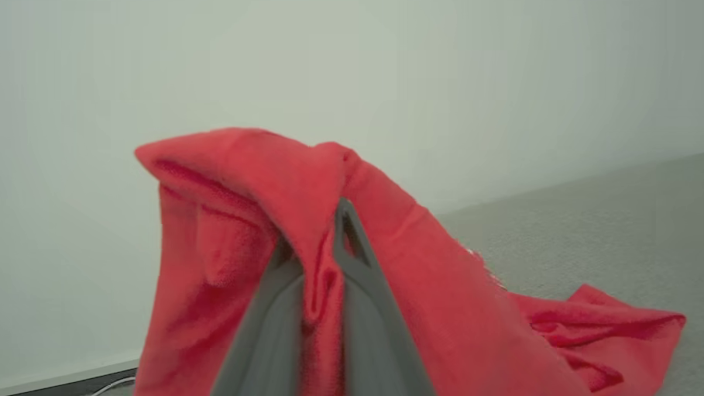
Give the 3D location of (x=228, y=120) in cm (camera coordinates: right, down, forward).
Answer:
(-20.8, -13.1, 62.1)

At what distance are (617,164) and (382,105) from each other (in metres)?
0.426

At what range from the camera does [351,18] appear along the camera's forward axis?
0.548 metres

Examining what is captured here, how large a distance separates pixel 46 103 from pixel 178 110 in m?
0.207

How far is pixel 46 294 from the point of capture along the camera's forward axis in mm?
680

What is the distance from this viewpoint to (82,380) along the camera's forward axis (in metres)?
0.764

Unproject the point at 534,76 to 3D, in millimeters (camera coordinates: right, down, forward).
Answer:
(276, -186, 605)

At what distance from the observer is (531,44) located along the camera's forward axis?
1.907 ft

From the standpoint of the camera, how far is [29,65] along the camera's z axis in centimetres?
52.6

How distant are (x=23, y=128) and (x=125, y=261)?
0.292 meters

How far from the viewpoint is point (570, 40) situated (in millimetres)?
581

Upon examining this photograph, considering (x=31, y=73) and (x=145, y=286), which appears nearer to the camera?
(x=31, y=73)

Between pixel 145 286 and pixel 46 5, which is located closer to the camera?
pixel 46 5

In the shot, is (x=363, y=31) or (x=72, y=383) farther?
(x=72, y=383)

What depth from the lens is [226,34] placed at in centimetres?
58.0

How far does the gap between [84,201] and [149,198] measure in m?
0.112

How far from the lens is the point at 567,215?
1.893ft

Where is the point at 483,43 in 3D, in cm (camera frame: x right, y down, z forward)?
(19.3, -22.9, 57.7)

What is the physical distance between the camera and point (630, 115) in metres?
0.655

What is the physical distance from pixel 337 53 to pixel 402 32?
0.099m

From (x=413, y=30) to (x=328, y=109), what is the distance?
0.171 meters
